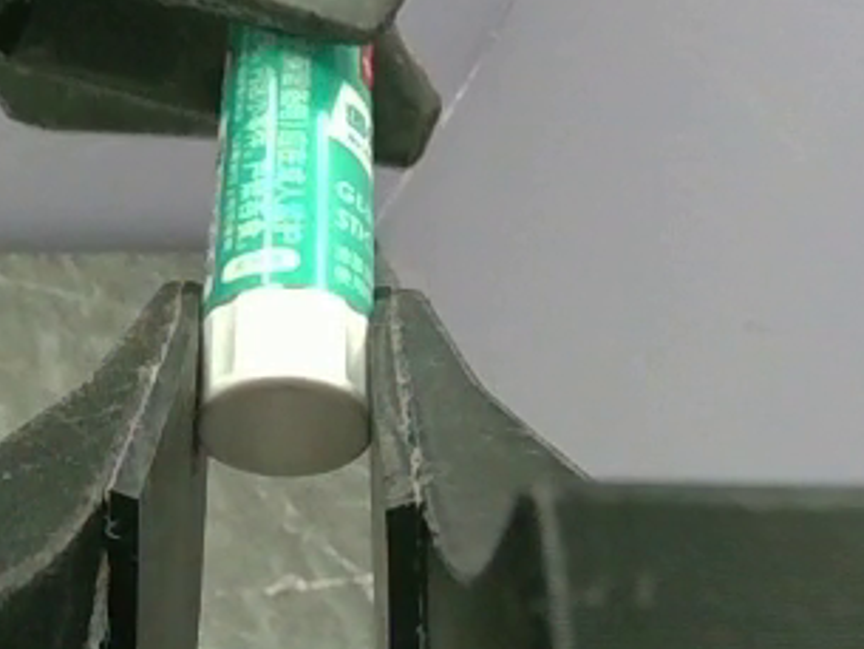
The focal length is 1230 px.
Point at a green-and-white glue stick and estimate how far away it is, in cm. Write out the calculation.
Position in the image: (281, 426)
Endpoints: (210, 249), (372, 258)
Size in pixels = √((372 - 210)² + (258 - 249)²) = 162 px
Real size ≈ 1.8 cm
Depth = focal length × real size / size in pixels = 1230 × 1.8 / 162 = 13.7 cm
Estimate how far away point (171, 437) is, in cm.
10.2
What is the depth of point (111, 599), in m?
0.07
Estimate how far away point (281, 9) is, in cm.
15.2
